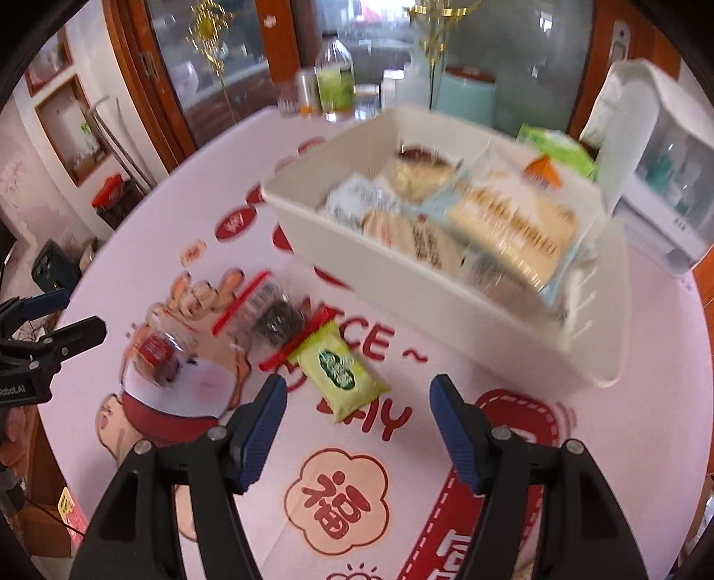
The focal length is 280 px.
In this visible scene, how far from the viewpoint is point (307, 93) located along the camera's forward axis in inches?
16.74

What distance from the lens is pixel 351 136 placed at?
26.4 centimetres

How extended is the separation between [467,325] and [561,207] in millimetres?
158

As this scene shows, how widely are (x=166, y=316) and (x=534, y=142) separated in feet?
1.835

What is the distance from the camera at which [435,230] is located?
0.798 ft

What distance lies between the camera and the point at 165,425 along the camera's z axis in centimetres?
19.4

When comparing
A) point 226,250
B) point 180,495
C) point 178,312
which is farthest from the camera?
point 226,250

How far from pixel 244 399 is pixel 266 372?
3.1 cm

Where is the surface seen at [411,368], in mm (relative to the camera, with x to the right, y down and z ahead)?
(43, 50, 214)

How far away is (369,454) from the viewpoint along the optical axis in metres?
0.182

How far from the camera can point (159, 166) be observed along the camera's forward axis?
969 mm

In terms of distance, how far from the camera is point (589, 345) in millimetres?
163

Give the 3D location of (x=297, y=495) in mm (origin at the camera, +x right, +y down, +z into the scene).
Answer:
(-46, 144, 168)

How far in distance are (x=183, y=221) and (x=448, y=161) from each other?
0.391 meters

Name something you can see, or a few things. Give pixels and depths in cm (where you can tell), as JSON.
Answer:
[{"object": "teal canister", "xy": [467, 96], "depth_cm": 30.7}, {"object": "green packet", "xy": [341, 370], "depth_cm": 20.0}, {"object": "cloth", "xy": [629, 134]}, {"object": "white tray", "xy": [401, 285], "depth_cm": 18.6}, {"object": "green tissue pack", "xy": [557, 147], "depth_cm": 28.6}]

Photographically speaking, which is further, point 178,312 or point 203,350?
point 178,312

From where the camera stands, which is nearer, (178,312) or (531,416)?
(531,416)

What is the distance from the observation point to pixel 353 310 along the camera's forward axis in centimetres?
24.3
